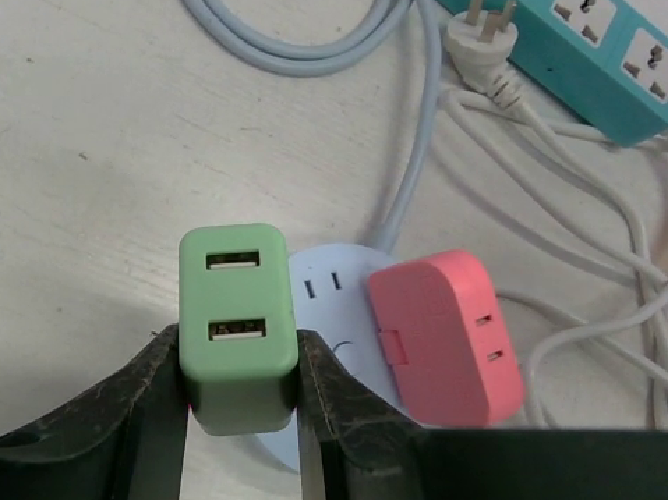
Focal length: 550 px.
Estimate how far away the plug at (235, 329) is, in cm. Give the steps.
Physical size ≈ 2.5 cm
Endpoints: (179, 332), (294, 327)
Size in the image = sqrt((294 - 179)^2 + (332 - 327)^2) = 115 px
Depth = focal length * physical size / size in the image = 550 * 2.5 / 115 = 12.0 cm
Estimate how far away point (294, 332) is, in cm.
12.0
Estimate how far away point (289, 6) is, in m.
0.276
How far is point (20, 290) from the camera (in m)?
0.224
